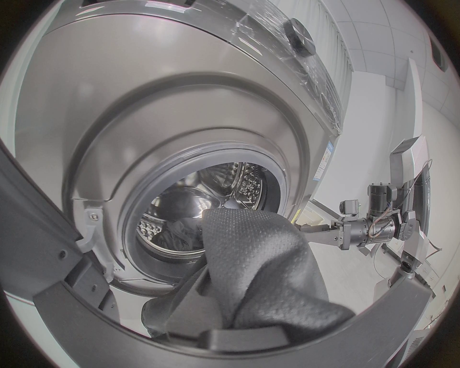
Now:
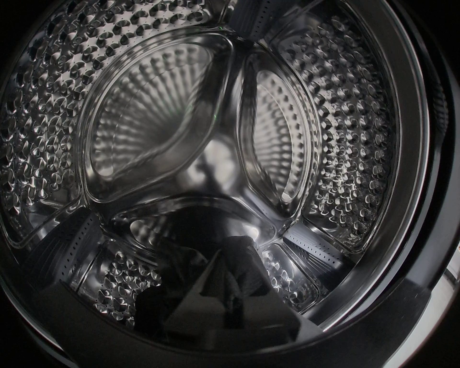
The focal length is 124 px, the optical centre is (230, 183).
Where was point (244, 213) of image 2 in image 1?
[200, 193]
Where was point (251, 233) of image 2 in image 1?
[205, 204]
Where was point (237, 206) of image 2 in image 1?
[196, 190]
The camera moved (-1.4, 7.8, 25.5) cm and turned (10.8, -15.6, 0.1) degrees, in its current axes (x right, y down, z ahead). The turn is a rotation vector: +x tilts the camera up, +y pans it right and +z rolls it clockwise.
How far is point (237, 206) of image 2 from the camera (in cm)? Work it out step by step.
Same point in image 1: (196, 190)
Lens distortion: small
With the camera's turn undone = (196, 190) rotated by (-10.8, 15.6, -0.1) degrees = (230, 213)
Disparity in x = 230 - 237 = -7 px, too small to triangulate
Depth ≈ 24.9 cm
